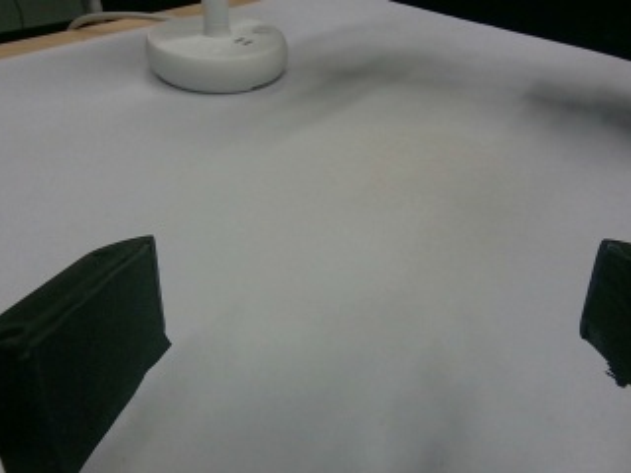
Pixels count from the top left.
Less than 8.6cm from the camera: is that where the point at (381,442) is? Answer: nope
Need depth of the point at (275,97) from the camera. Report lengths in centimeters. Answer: 35
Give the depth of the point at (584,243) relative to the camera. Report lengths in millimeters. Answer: 235
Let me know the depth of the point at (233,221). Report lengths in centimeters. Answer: 23
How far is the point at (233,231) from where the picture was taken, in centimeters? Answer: 23
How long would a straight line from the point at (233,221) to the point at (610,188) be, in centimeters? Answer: 25
